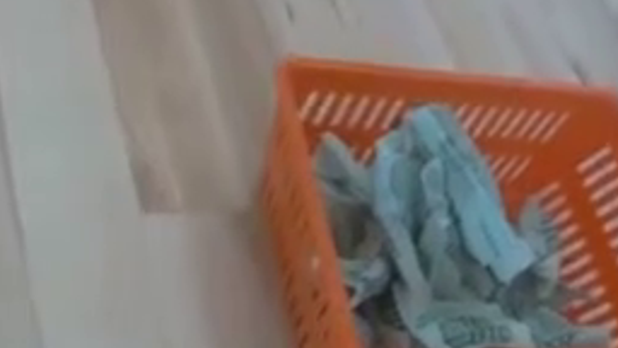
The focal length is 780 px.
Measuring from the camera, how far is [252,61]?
0.351 m

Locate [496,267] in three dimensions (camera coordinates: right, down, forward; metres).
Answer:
(0.062, 0.032, 0.279)

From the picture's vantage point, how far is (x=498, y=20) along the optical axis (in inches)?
17.48

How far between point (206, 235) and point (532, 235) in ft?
0.427

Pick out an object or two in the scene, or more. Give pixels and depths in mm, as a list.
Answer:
- packets (435,235): 265 mm

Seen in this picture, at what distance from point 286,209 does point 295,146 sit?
1.00 inches

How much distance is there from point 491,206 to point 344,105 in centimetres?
6.2

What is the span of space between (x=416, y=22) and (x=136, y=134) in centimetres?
17.2

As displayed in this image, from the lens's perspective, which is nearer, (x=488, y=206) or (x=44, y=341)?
(x=44, y=341)

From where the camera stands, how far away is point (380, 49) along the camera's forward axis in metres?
0.391

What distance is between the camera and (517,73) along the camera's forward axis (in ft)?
1.386

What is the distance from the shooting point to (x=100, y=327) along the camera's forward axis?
0.250 meters

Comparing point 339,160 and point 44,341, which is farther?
point 339,160

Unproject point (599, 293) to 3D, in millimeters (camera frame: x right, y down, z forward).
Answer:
(112, 48, 325)

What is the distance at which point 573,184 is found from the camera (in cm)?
34.5

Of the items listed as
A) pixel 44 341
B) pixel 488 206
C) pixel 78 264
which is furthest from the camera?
pixel 488 206

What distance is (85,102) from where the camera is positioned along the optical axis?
0.987ft

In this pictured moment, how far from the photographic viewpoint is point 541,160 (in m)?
0.349
